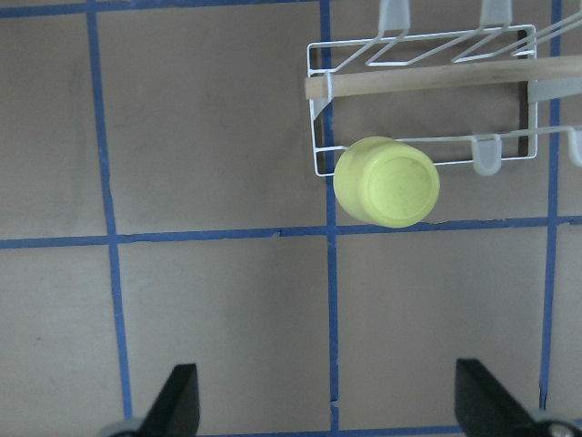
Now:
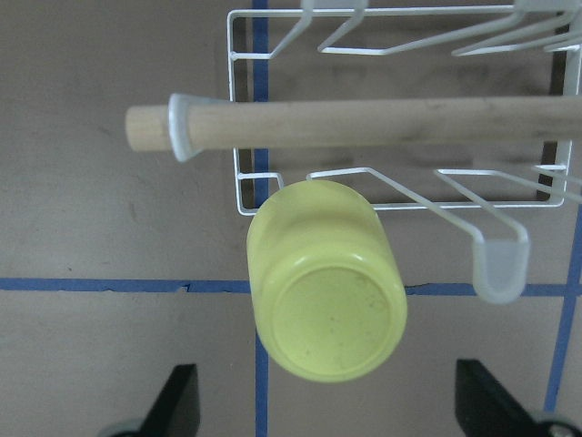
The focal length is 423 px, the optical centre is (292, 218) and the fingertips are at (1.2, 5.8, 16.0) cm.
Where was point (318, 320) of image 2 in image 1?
[392, 189]
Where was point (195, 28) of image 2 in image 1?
[284, 56]
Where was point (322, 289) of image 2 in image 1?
[393, 171]
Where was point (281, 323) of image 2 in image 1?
[373, 190]
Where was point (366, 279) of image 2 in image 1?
[417, 163]
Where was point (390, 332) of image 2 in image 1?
[431, 192]
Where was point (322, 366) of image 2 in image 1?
[396, 214]
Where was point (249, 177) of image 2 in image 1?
[322, 150]
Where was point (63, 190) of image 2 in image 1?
[195, 168]
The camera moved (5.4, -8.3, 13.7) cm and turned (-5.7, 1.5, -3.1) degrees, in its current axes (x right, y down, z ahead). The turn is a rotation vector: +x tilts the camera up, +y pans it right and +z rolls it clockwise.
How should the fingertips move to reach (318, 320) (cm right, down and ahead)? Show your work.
Same point in image 1: (392, 189)
Lens distortion: small
Corrected for the turn = (392, 189) rotated by (5.7, -1.5, 3.1) degrees = (384, 152)
Shift in y = 152 - 320 = -168 px
Pixels from centre = 152 - 218 = -66 px
Depth = (focal length * move down - pixels from centre * move ahead) / shift = (423 * (-8.3) - (-66) * 13.7) / (-168) = (-3510.9 - (-904.2)) / (-168) = -2606.7 / (-168) = 15.5 cm
Right of the camera = (x - centre x) * depth / focal length = (318 - 292) * 15.5 / 423 = 1.0 cm
Down from the camera = (y - centre y) * depth / focal length = (320 - 218) * 15.5 / 423 = 3.7 cm
Offset = (right, down, depth) - fingertips = (1.0, 3.7, 15.5) - (1.2, 5.8, 16.0) = (-0.2, -2.1, -0.5) cm
Would closing now pinch that exact spot? no
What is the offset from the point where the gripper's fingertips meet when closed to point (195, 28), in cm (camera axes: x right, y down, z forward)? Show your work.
Same point in image 1: (284, 56)
Lens distortion: small
Corrected for the turn = (284, 56) rotated by (5.7, -1.5, 3.1) degrees = (283, 5)
Shift in x = 283 - 195 = 88 px
Pixels from centre = 283 - 292 = -9 px
Depth = (focal length * move right - pixels from centre * move ahead) / shift = (423 * 5.4 - (-9) * 13.7) / 88 = (2284.2 - (-123.3)) / 88 = 2407.5 / 88 = 27.4 cm
Right of the camera = (x - centre x) * depth / focal length = (195 - 292) * 27.4 / 423 = -6.3 cm
Down from the camera = (y - centre y) * depth / focal length = (28 - 218) * 27.4 / 423 = -12.3 cm
Offset = (right, down, depth) - fingertips = (-6.3, -12.3, 27.4) - (1.2, 5.8, 16.0) = (-7.5, -18.1, 11.4) cm
Would closing now pinch that exact spot? no
